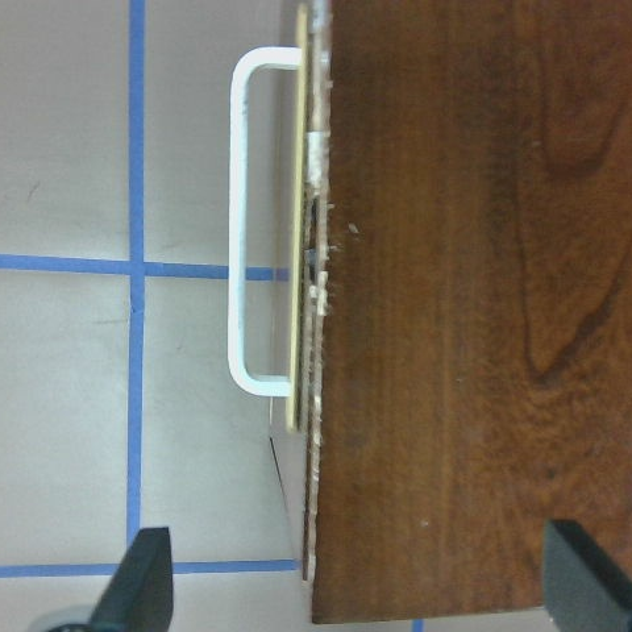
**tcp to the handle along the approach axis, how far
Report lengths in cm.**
14.2

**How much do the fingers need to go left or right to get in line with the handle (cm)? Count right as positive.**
-2.4

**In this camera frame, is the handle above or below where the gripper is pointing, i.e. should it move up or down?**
up

